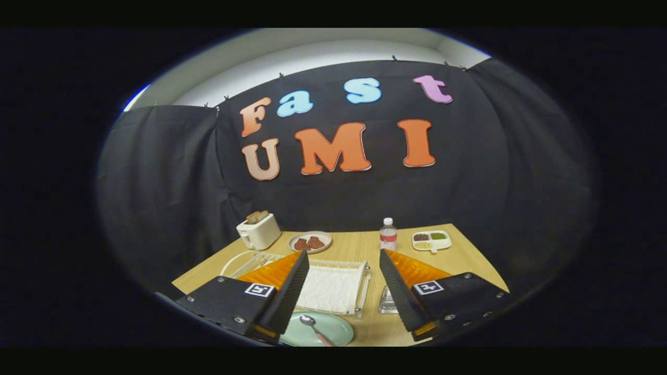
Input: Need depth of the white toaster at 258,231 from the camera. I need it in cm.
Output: 70.1 centimetres.
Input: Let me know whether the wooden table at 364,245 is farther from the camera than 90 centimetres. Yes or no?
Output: No.
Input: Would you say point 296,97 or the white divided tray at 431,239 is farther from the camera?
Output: Point 296,97.
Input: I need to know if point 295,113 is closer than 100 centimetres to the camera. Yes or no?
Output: Yes.
